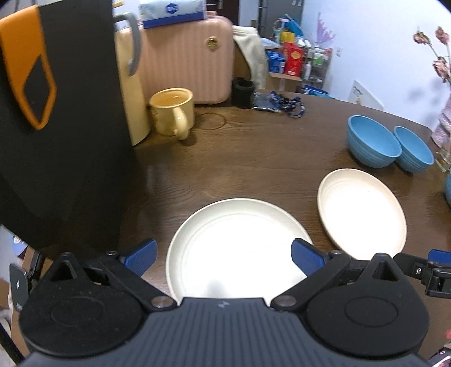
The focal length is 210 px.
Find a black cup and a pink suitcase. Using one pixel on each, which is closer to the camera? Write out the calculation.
Black cup: pixel (242, 92), depth: about 51.6 cm
Pink suitcase: pixel (183, 62), depth: about 44.6 cm
Depths: 44.6 < 51.6
Closer to the camera: pink suitcase
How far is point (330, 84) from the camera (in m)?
1.77
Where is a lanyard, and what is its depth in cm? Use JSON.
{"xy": [285, 104], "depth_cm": 55.9}
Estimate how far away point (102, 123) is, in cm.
26.1
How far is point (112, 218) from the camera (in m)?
0.30
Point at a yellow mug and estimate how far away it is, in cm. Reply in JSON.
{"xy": [173, 113], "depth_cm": 41.4}
